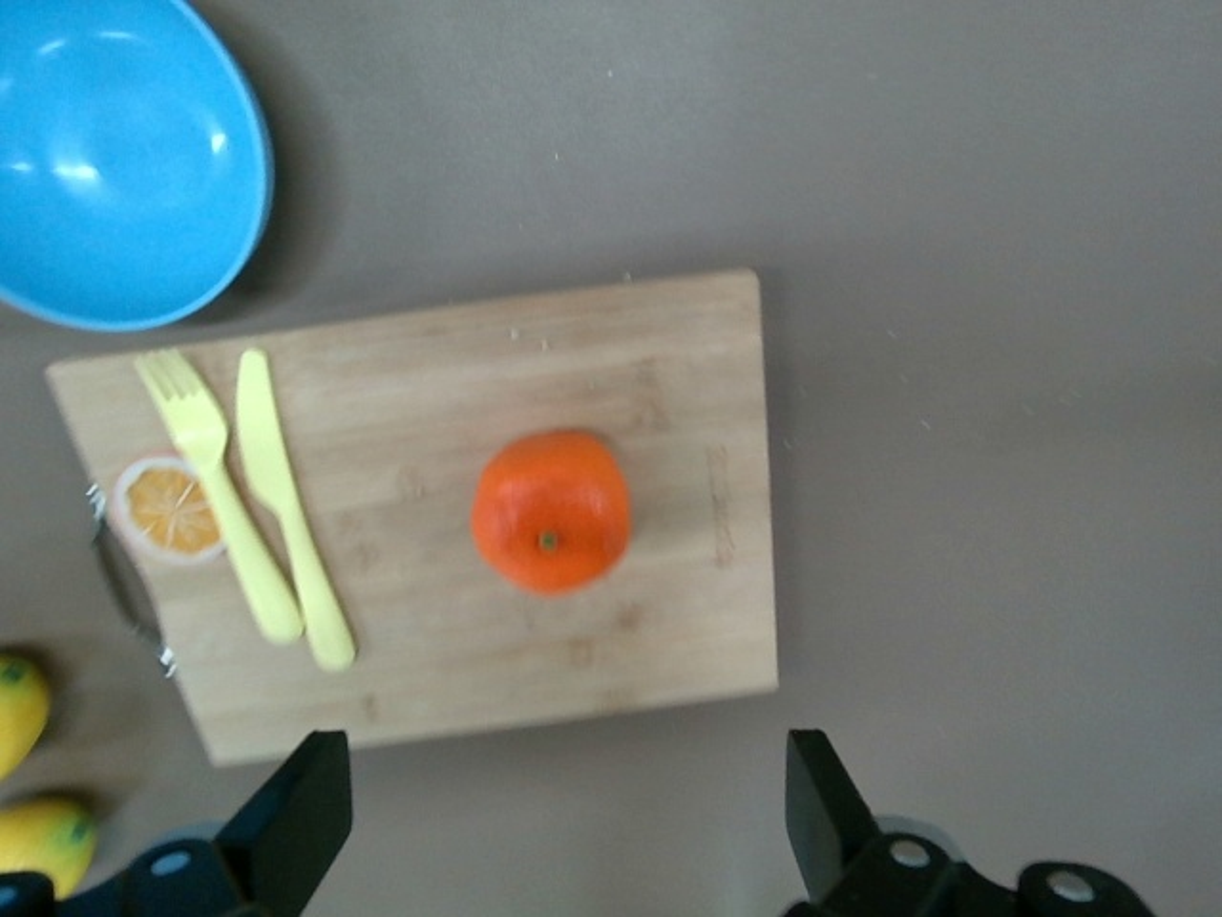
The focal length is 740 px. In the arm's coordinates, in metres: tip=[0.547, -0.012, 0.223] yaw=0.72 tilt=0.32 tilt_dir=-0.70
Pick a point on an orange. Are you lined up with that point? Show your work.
Orange: at (554, 511)
Where the gripper would land: (571, 439)
Offset right in the picture ≈ -0.009 m
Offset up in the picture ≈ -0.020 m
Picture right, in the arm's axes = (cos(yaw), sin(yaw)) = (cos(0.72), sin(0.72)) = (0.752, 0.659)
Picture up, in the arm's axes = (-sin(yaw), cos(yaw)) = (-0.659, 0.752)
Move = offset right · picture right + offset up · picture up = -0.009 · (0.752, 0.659) + (-0.020) · (-0.659, 0.752) = (0.006, -0.021) m
New position = tip + move = (0.547, -0.012) + (0.006, -0.021) = (0.553, -0.033) m
Distance to move = √(0.006² + (-0.021)²) = 0.022 m
Lined up (within 0.02 m)? 0.022 ≥ 0.02, so no
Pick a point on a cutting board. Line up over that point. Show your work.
Cutting board: at (396, 402)
Where the gripper would land: (571, 439)
Offset right in the picture ≈ -0.082 m
Offset up in the picture ≈ 0.014 m
Picture right, in the arm's axes = (cos(yaw), sin(yaw)) = (cos(0.72), sin(0.72)) = (0.752, 0.659)
Picture up, in the arm's axes = (-sin(yaw), cos(yaw)) = (-0.659, 0.752)
Move = offset right · picture right + offset up · picture up = -0.082 · (0.752, 0.659) + 0.014 · (-0.659, 0.752) = (-0.071, -0.044) m
New position = tip + move = (0.547, -0.012) + (-0.071, -0.044) = (0.476, -0.056) m
Distance to move = √((-0.071)² + (-0.044)²) = 0.084 m
Lined up to begin with (within 0.02 m)? 0.084 ≥ 0.02, so no
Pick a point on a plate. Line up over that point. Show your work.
Plate: at (134, 134)
Where the gripper would land: (571, 439)
Offset right in the picture ≈ -0.174 m
Offset up in the picture ≈ 0.132 m
Picture right, in the arm's axes = (cos(yaw), sin(yaw)) = (cos(0.72), sin(0.72)) = (0.752, 0.659)
Picture up, in the arm's axes = (-sin(yaw), cos(yaw)) = (-0.659, 0.752)
Move = offset right · picture right + offset up · picture up = -0.174 · (0.752, 0.659) + 0.132 · (-0.659, 0.752) = (-0.218, -0.015) m
New position = tip + move = (0.547, -0.012) + (-0.218, -0.015) = (0.329, -0.027) m
Distance to move = √((-0.218)² + (-0.015)²) = 0.219 m
Lined up to begin with (within 0.02 m)? 0.219 ≥ 0.02, so no
